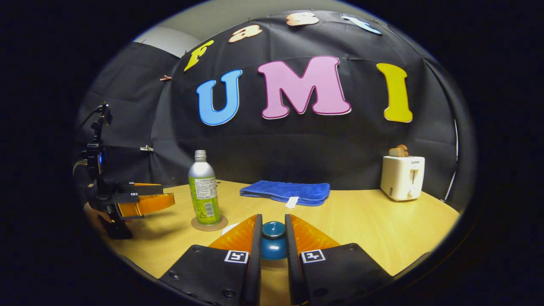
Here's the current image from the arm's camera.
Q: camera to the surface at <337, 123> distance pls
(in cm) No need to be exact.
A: 45 cm.
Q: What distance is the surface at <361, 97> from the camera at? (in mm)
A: 377 mm.
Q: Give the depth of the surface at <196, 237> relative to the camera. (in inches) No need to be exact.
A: 8 in.
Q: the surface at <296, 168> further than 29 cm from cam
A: Yes.
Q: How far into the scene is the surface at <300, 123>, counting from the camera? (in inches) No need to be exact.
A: 20 in.
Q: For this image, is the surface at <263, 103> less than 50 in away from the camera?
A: Yes.
